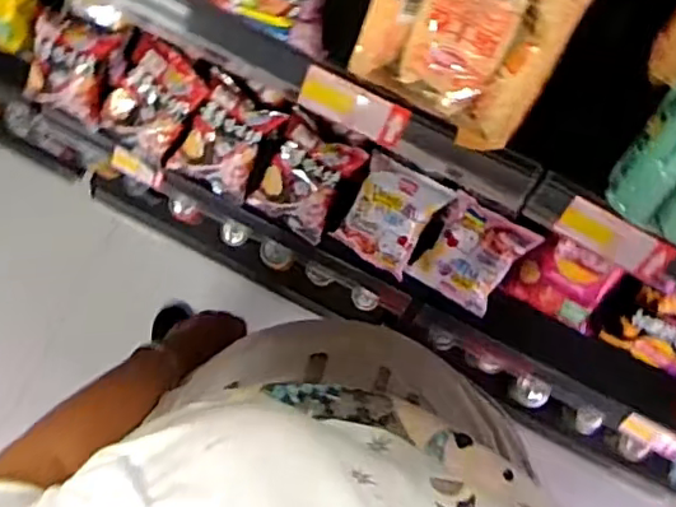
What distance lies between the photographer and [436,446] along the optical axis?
17.46 inches

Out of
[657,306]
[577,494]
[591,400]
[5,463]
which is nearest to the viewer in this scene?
[5,463]

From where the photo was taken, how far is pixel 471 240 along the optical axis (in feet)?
3.48

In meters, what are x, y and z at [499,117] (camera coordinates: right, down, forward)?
(0.121, -0.102, 0.546)

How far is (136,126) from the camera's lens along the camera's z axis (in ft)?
3.67

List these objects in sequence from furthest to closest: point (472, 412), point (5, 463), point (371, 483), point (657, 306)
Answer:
point (657, 306), point (472, 412), point (5, 463), point (371, 483)

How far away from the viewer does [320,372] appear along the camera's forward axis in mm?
523

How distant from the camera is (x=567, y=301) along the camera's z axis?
109.2cm

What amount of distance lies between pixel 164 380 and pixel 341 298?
2.397 ft

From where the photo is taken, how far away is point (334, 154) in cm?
106.9

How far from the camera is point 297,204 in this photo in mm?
1107

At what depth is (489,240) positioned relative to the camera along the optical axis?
1053mm

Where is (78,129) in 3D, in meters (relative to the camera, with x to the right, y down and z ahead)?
(-0.421, -0.201, 1.175)

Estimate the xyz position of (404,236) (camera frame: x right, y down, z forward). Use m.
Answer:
(0.100, -0.026, 1.093)

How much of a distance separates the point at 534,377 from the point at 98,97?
89.4 cm

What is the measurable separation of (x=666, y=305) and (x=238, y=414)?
2.733 ft

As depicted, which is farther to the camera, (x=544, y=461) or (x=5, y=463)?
(x=544, y=461)

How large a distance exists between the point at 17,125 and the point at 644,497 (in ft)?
4.96

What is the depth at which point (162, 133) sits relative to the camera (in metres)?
1.11

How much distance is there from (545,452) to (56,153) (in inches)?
49.30

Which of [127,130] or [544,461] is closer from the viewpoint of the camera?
[127,130]

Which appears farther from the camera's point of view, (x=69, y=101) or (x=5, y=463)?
(x=69, y=101)

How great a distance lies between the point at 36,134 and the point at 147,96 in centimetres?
38.1
